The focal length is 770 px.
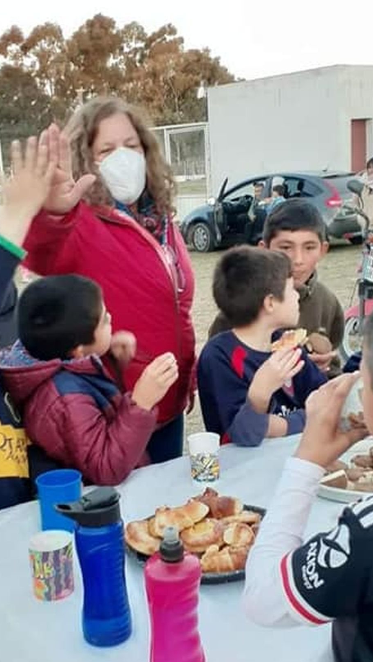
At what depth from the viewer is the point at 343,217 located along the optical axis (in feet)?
41.0

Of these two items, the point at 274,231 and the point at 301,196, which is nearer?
the point at 274,231

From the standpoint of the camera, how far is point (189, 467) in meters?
2.32

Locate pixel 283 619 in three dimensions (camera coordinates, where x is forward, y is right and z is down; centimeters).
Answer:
(123, 16, 47)

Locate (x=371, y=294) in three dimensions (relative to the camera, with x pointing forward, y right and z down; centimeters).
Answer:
(610, 145, -29)

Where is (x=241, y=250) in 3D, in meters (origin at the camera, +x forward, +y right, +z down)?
(2.62, 0.19, -0.27)

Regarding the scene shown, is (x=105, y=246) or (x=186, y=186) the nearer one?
(x=105, y=246)

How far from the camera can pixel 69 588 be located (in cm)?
161

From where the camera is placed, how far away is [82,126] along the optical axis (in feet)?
9.03

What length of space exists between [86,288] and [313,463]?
98 cm

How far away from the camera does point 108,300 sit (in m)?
2.62

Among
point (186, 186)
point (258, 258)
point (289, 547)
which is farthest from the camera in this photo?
point (186, 186)

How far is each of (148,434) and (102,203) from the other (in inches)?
35.1

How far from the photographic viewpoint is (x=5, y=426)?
1.96m

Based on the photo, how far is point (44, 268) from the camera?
8.60 ft

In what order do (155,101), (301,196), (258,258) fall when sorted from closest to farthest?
(258,258) < (301,196) < (155,101)

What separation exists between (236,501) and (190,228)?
1250 cm

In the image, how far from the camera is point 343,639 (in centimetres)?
120

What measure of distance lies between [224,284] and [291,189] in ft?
34.9

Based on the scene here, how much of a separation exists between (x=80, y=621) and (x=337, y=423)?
0.66 meters

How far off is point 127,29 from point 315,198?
40488 mm

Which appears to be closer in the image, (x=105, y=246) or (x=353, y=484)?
(x=353, y=484)

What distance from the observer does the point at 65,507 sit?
4.56ft
